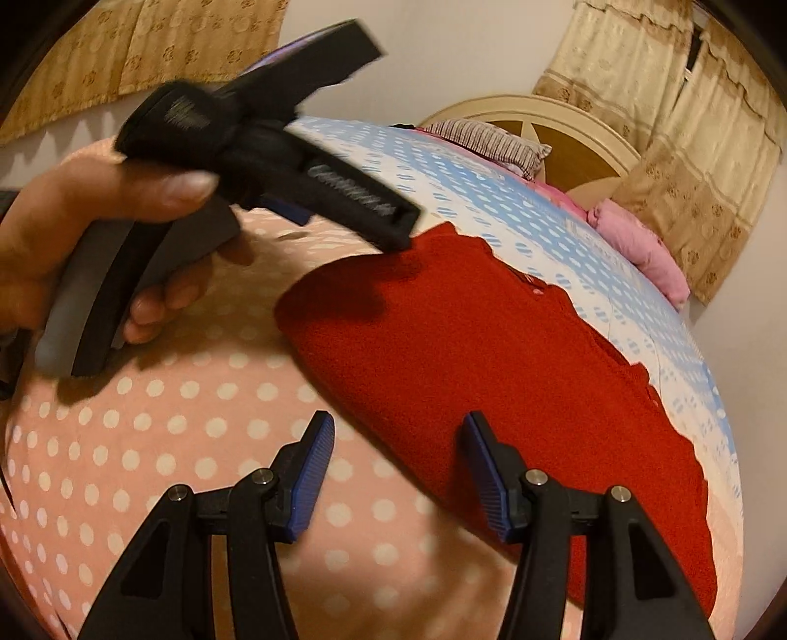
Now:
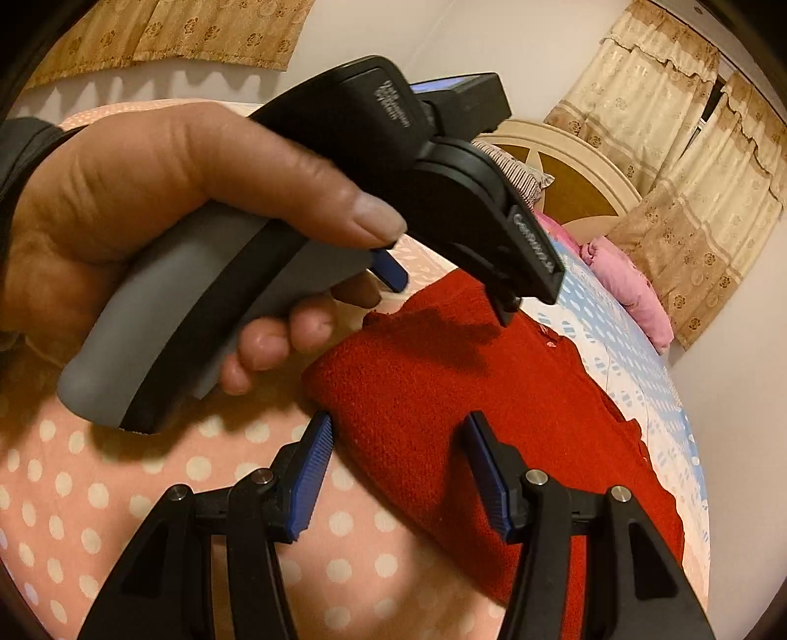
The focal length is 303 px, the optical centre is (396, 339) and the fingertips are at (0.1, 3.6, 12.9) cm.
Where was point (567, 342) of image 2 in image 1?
[556, 290]
